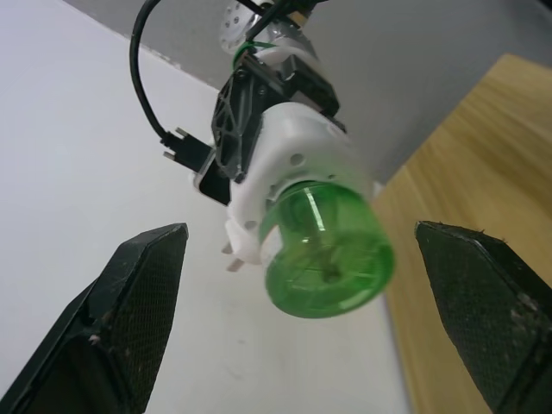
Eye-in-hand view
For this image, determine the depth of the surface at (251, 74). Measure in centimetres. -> approx. 16.3 centimetres
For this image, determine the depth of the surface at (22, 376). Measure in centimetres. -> approx. 5.4 centimetres
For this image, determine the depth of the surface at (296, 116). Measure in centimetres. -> approx. 13.5 centimetres
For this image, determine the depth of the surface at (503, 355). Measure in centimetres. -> approx. 6.5 centimetres
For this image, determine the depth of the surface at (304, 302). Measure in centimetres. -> approx. 12.1 centimetres
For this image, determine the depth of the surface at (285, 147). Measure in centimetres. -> approx. 12.3 centimetres
